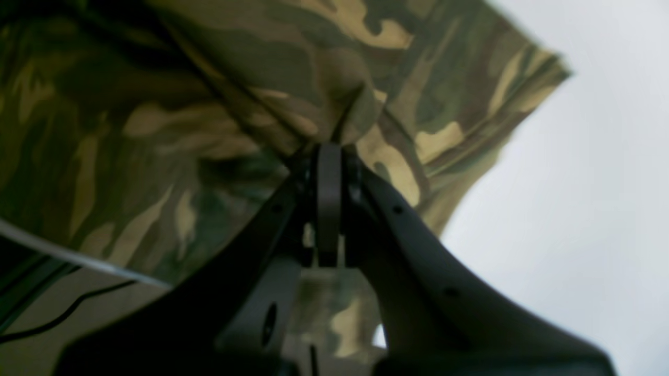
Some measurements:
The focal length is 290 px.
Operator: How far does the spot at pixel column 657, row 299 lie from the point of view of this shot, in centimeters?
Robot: About 27.6 centimeters from the camera.
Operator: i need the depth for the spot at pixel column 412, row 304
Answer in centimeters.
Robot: Close to 6.3 centimeters.
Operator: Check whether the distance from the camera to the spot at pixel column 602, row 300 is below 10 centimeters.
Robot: no
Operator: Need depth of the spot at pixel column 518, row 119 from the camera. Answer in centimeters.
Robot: Depth: 18.7 centimeters.
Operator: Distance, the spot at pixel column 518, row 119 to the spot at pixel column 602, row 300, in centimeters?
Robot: roughly 20.5 centimeters
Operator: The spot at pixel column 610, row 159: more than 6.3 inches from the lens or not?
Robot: yes
